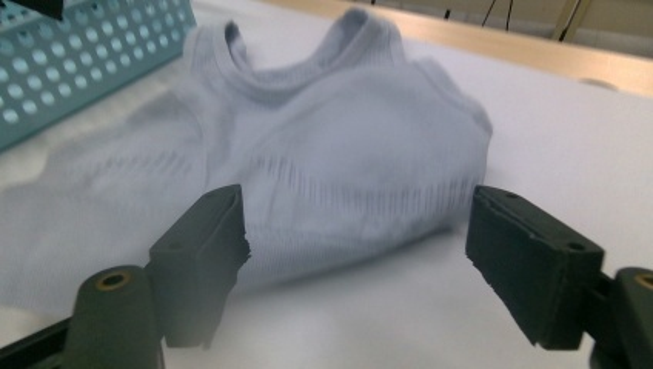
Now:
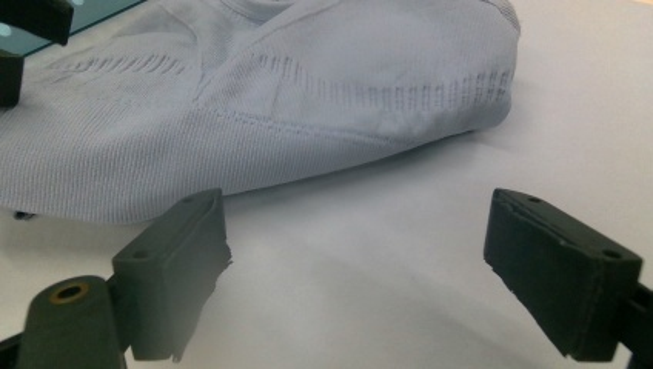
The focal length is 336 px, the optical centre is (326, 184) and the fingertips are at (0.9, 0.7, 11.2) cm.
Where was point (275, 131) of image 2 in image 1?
[270, 239]
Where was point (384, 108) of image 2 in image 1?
[367, 213]
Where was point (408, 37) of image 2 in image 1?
[390, 142]
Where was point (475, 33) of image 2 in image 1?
[449, 141]
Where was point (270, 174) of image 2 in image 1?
[266, 273]
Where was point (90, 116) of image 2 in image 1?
[109, 225]
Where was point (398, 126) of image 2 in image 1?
[379, 232]
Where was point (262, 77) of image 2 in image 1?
[260, 182]
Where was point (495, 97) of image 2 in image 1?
[465, 203]
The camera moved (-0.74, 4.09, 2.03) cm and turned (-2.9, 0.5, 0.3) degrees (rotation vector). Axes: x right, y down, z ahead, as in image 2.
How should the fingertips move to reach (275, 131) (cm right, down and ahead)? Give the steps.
In image 1: (270, 239)
Lens distortion: small
Without the rotation = (270, 239) rotated by (2.9, -0.5, -0.3) degrees = (268, 222)
Shift in y = 222 - 131 = 91 px
Pixels from centre = 222 - 184 = 38 px
Depth = (focal length · move down - pixels from centre · move ahead) / shift = (336 · 4.09 - 38 · 2.03) / 91 = (1374.24 - 77.14) / 91 = 1297.1 / 91 = 14.3 cm
Right of the camera = (x - centre x) · depth / focal length = (275 - 326) · 14.3 / 336 = -2.2 cm
Down from the camera = (y - centre y) · depth / focal length = (131 - 184) · 14.3 / 336 = -2.3 cm
Offset = (right, down, depth) - fingertips = (-2.2, -2.3, 14.3) - (0.9, 0.7, 11.2) = (-3.1, -3.0, 3.1) cm
If I closed now, would that point be between the fingertips? no
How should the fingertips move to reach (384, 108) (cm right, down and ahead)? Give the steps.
In image 1: (367, 213)
Lens distortion: small
Without the rotation = (367, 213) rotated by (2.9, -0.5, -0.3) degrees = (364, 196)
Shift in y = 196 - 108 = 88 px
Pixels from centre = 196 - 184 = 12 px
Depth = (focal length · move down - pixels from centre · move ahead) / shift = (336 · 4.09 - 12 · 2.03) / 88 = (1374.24 - 24.36) / 88 = 1349.88 / 88 = 15.3 cm
Right of the camera = (x - centre x) · depth / focal length = (384 - 326) · 15.3 / 336 = 2.6 cm
Down from the camera = (y - centre y) · depth / focal length = (108 - 184) · 15.3 / 336 = -3.5 cm
Offset = (right, down, depth) - fingertips = (2.6, -3.5, 15.3) - (0.9, 0.7, 11.2) = (1.7, -4.2, 4.1) cm
If I closed now, would that point be between the fingertips? no
